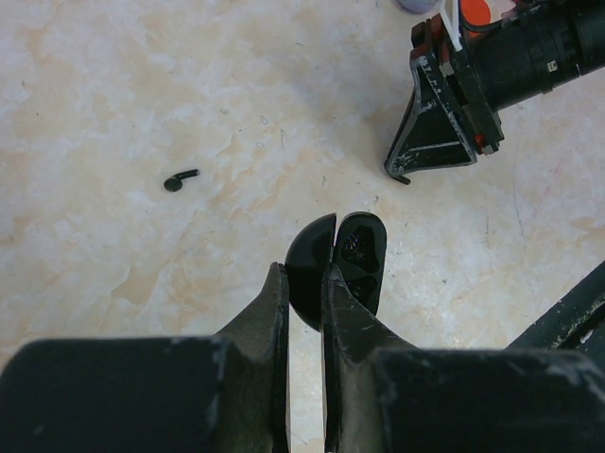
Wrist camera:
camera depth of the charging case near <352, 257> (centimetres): 15
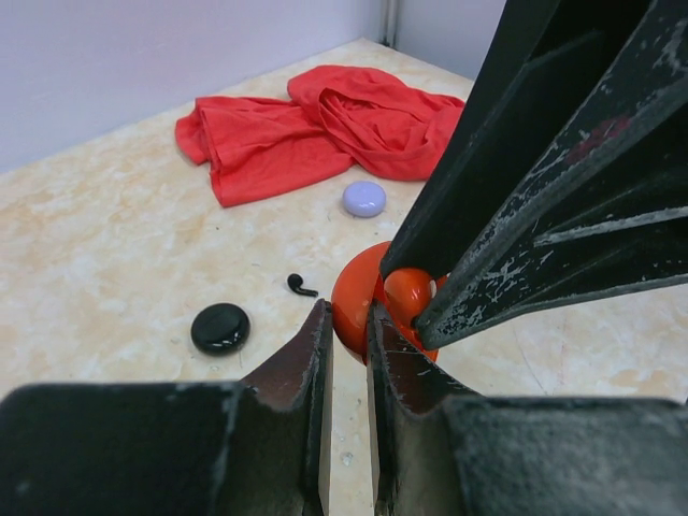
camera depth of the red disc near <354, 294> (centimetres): 14
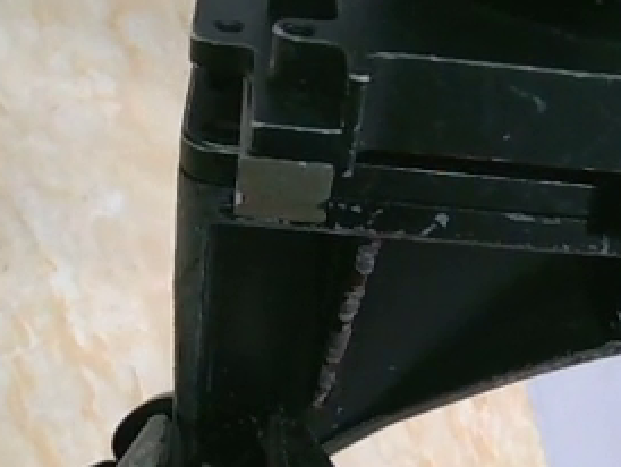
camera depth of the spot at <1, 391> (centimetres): 32
